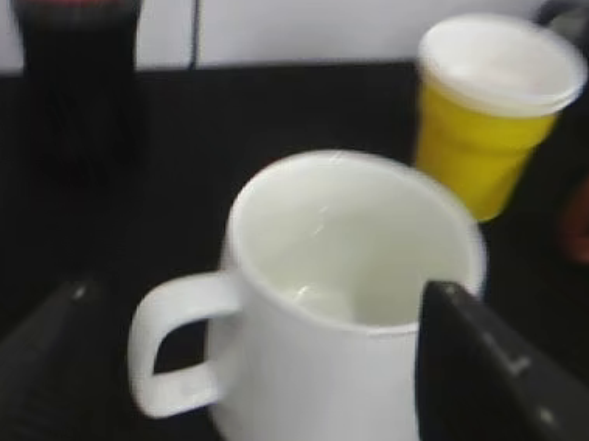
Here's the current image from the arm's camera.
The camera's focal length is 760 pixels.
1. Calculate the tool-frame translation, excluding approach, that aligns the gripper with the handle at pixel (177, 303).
Left by 22 mm / down by 53 mm.
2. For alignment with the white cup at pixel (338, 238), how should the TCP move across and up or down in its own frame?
Right by 32 mm / down by 65 mm.
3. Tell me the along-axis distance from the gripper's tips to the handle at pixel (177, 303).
Roughly 93 mm.
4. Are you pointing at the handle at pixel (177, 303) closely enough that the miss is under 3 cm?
No.
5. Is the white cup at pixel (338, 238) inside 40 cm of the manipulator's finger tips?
Yes.
